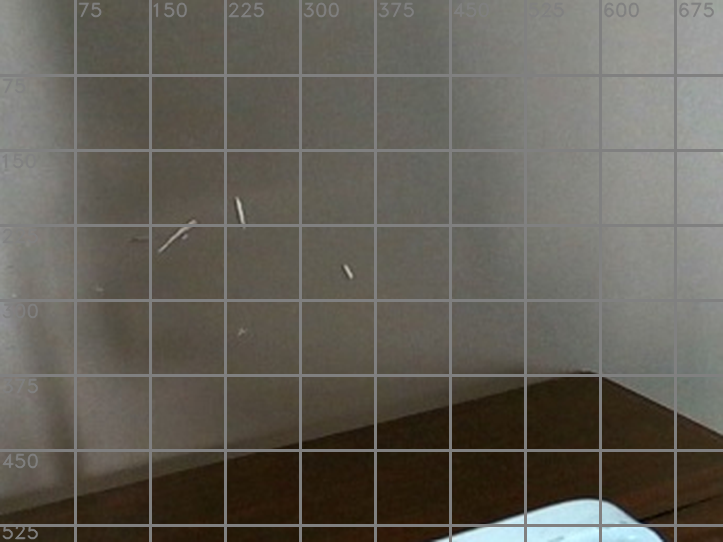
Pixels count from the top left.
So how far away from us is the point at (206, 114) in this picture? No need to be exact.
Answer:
28 cm
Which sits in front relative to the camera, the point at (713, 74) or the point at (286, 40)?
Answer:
the point at (286, 40)
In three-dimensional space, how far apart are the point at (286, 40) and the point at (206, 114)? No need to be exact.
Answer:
4 cm
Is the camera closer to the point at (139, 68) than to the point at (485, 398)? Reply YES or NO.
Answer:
YES
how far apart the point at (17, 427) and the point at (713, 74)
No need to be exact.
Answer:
31 cm
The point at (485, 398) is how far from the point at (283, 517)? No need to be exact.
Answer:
11 cm
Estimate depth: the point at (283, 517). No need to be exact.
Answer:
26 cm
